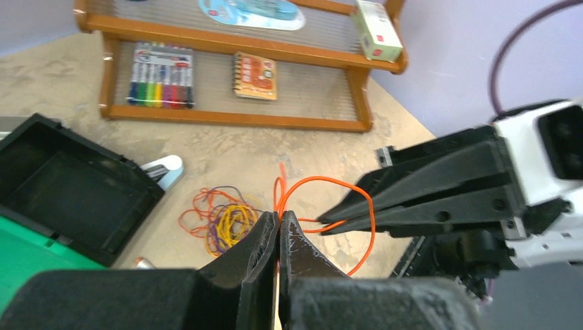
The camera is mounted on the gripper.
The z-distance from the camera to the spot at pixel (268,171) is 530 mm.
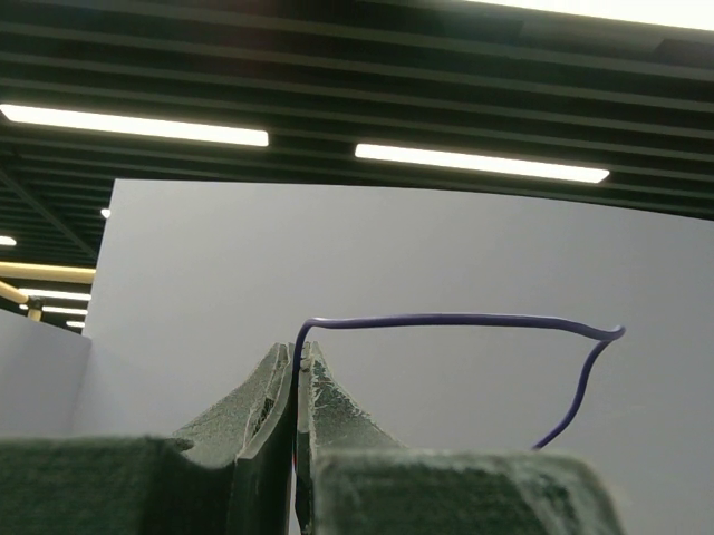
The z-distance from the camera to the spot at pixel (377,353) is 708 mm.
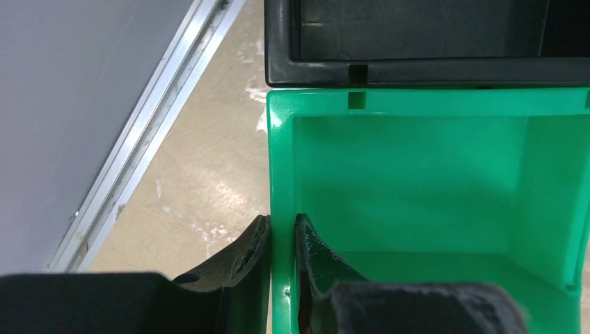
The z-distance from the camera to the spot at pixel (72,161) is 227 mm.
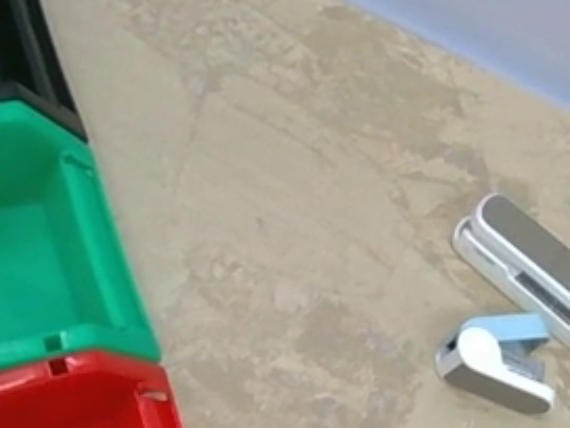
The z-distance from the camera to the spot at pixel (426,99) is 597 mm.
